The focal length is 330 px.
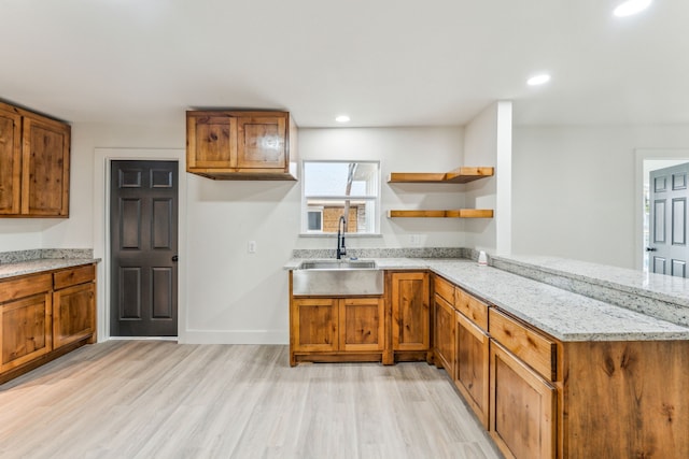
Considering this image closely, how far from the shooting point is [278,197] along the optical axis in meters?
3.54

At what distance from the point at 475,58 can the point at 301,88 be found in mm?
1272

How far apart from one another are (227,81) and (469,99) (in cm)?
199

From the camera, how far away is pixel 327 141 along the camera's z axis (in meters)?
3.57

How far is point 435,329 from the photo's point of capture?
2883 millimetres

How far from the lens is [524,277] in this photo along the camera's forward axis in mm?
2346

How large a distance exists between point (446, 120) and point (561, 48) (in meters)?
1.42

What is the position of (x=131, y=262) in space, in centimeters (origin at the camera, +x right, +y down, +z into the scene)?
(-235, 37, 360)

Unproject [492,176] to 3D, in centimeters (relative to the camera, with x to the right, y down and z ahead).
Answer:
(134, -48, 294)

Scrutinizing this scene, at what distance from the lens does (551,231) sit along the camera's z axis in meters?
3.58

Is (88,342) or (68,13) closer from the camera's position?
(68,13)

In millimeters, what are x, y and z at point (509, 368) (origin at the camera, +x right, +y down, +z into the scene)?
(812, 682, 1601)

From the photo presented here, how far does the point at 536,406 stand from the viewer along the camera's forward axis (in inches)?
53.8

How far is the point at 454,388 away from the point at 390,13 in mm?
2564

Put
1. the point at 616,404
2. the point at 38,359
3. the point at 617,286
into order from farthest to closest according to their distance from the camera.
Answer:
the point at 38,359, the point at 617,286, the point at 616,404

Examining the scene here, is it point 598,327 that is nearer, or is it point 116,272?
point 598,327

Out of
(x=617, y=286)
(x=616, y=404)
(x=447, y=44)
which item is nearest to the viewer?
(x=616, y=404)

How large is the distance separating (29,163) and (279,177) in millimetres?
2262

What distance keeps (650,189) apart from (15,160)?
685cm

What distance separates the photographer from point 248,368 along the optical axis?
9.51 ft

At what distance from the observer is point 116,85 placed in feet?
8.30

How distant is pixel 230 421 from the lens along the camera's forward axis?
2113mm

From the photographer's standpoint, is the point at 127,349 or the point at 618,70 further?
the point at 127,349
